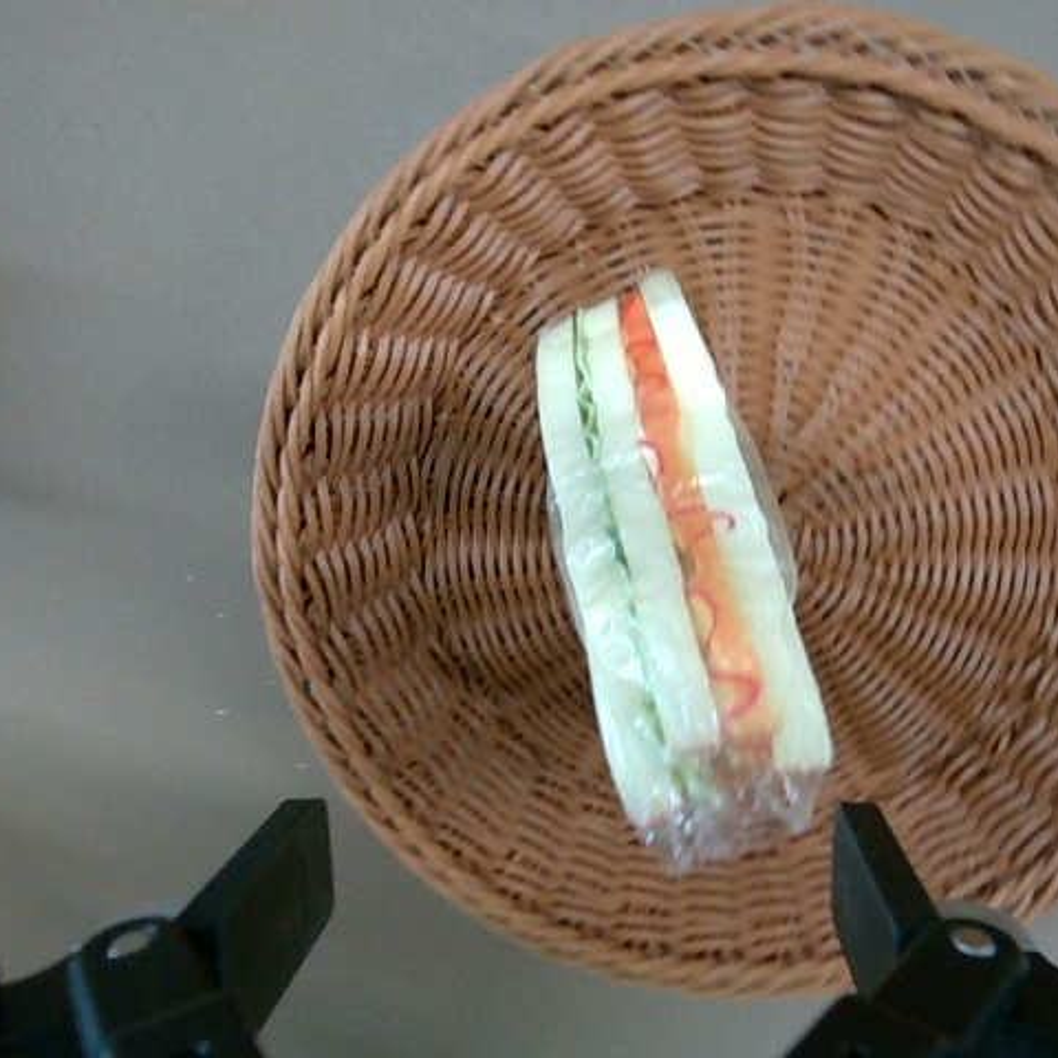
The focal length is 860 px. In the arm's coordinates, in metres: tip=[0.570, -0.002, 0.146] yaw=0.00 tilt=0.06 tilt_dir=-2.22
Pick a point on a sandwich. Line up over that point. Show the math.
Sandwich: at (679, 583)
Where the gripper would land: (599, 757)
Gap right in the picture ≈ 0.018 m
Gap up in the picture ≈ 0.034 m
Picture right, in the arm's axes = (cos(yaw), sin(yaw)) = (cos(0.00), sin(0.00)) = (1.000, 0.000)
Picture up, in the arm's axes = (-sin(yaw), cos(yaw)) = (0.000, 1.000)
Move = gap right × picture right + gap up × picture up = 0.018 × (1.000, 0.000) + 0.034 × (0.000, 1.000) = (0.018, 0.034) m
Target = tip + move = (0.570, -0.002) + (0.018, 0.034) = (0.588, 0.032) m
Distance to move = √(0.018² + 0.034²) = 0.038 m
Lined up before the move (within 0.02 m)? 0.038 ≥ 0.02, so no
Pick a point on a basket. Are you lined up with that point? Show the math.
Basket: at (1001, 441)
Where the gripper would land: (599, 757)
Gap right in the picture ≈ 0.122 m
Gap up in the picture ≈ 0.058 m
Picture right, in the arm's axes = (cos(yaw), sin(yaw)) = (cos(0.00), sin(0.00)) = (1.000, 0.000)
Picture up, in the arm's axes = (-sin(yaw), cos(yaw)) = (0.000, 1.000)
Move = gap right × picture right + gap up × picture up = 0.122 × (1.000, 0.000) + 0.058 × (0.000, 1.000) = (0.122, 0.058) m
Target = tip + move = (0.570, -0.002) + (0.122, 0.058) = (0.692, 0.056) m
Distance to move = √(0.122² + 0.058²) = 0.135 m
Lined up (within 0.02 m)? 0.135 ≥ 0.02, so no
